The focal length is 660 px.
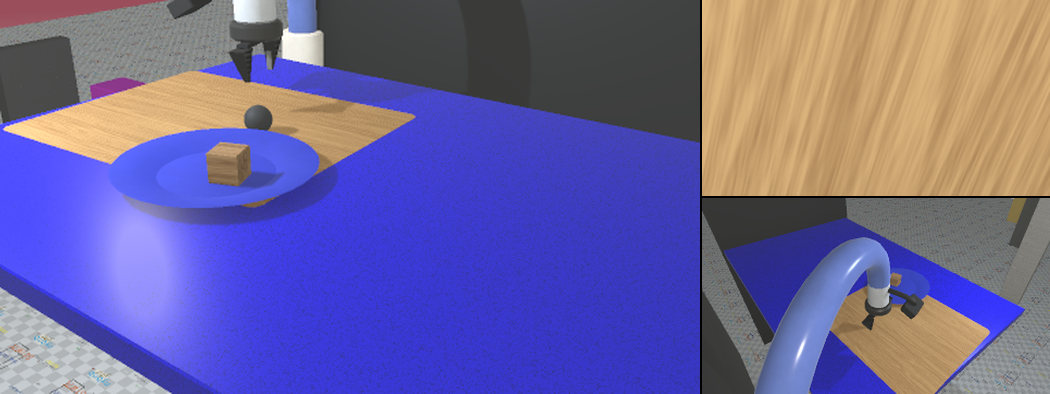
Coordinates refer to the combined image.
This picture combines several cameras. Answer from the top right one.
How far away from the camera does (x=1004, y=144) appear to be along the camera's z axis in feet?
0.54

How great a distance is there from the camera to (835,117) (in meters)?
0.16

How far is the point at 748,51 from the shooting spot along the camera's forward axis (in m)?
0.15

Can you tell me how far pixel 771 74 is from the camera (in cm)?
15.6

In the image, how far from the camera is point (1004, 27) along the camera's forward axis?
151 millimetres

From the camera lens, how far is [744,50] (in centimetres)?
15.3

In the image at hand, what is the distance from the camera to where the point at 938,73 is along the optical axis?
0.16m
